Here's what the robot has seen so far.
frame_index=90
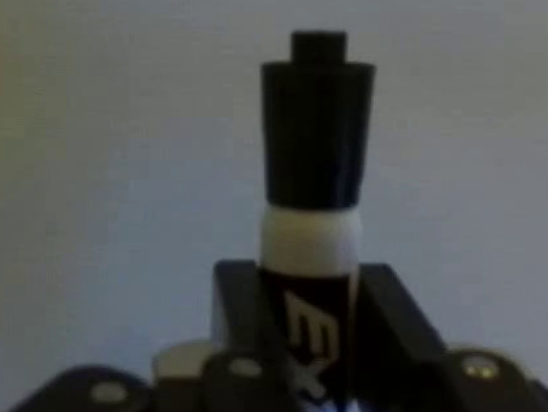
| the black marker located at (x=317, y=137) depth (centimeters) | 14.8 |
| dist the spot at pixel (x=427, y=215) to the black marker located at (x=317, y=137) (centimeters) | 7.7 |
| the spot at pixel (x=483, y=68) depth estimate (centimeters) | 21.3 |
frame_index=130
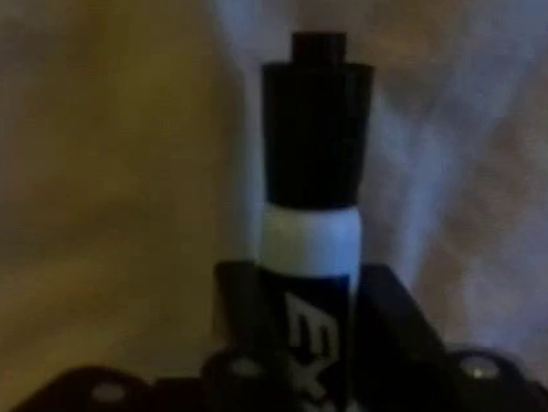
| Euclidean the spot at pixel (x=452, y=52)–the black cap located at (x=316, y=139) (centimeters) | 4.8 |
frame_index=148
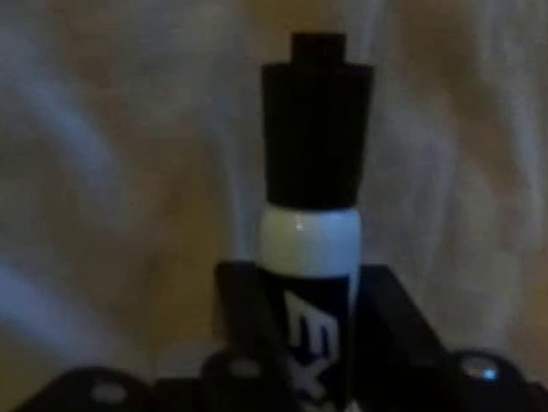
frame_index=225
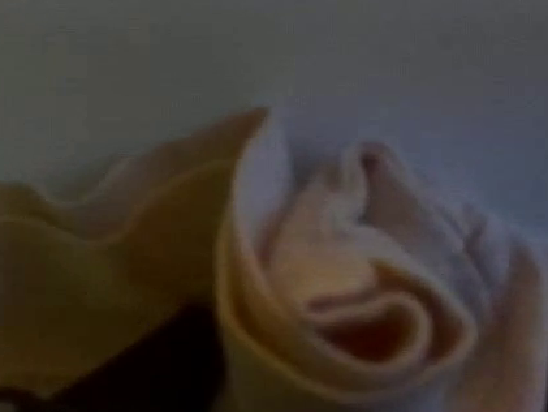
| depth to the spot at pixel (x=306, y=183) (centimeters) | 13.3 |
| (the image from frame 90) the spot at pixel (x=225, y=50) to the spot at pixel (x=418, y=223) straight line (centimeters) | 5.8 |
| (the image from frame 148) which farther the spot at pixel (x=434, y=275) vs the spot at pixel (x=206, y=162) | spot at pixel (x=434, y=275) |
